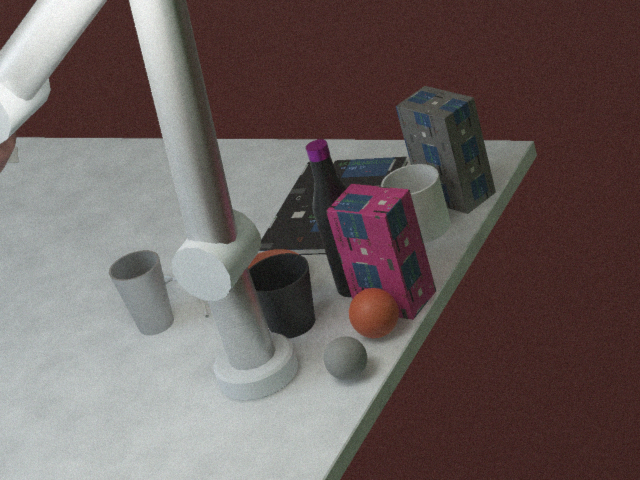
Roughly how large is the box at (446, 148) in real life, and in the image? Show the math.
Physical size: about 18.8 cm
Endpoints: (431, 87), (463, 212)
Size in the image = sqrt((463 - 431)^2 + (212 - 87)^2) = 129 px
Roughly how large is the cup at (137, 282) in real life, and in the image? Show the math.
Physical size: about 11.8 cm
Endpoints: (131, 253), (150, 334)
Size in the image = sqrt((150 - 131)^2 + (334 - 253)^2) = 83 px
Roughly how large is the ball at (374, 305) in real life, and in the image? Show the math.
Physical size: about 6.4 cm
Endpoints: (374, 288), (374, 337)
Size in the image = 337 - 288 = 49 px
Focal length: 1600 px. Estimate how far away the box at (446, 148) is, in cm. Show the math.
Distance = focal length * physical size / size in the image = 1600 * 18.8 / 129 = 233.2 cm
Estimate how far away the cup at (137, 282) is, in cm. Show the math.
Distance = focal length * physical size / size in the image = 1600 * 11.8 / 83 = 227.5 cm
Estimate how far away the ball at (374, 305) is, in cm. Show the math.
Distance = focal length * physical size / size in the image = 1600 * 6.4 / 49 = 209.0 cm
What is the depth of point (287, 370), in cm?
208.8
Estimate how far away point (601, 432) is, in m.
3.295
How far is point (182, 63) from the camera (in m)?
1.845
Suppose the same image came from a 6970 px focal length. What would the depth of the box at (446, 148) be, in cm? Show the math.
Distance = focal length * physical size / size in the image = 6970 * 18.8 / 129 = 1015.8 cm
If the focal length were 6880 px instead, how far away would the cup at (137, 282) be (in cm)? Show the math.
Distance = focal length * physical size / size in the image = 6880 * 11.8 / 83 = 978.1 cm
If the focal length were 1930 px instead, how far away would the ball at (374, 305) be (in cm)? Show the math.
Distance = focal length * physical size / size in the image = 1930 * 6.4 / 49 = 252.1 cm
